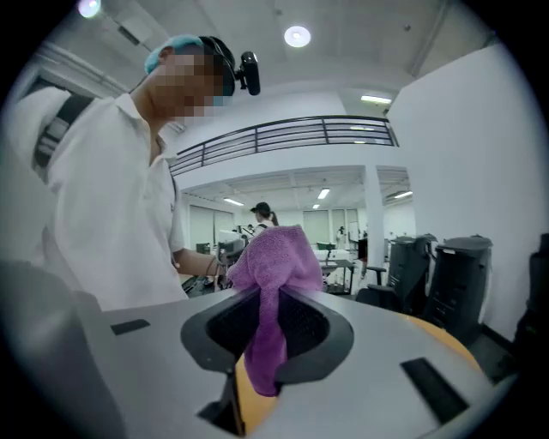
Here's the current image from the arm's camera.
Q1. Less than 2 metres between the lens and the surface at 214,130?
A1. No.

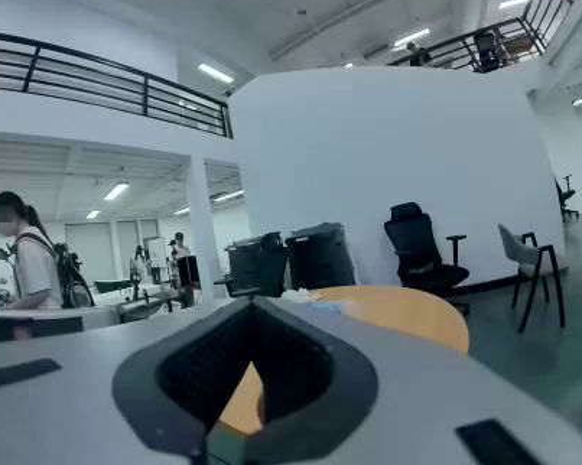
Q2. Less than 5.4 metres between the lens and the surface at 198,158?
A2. Yes.

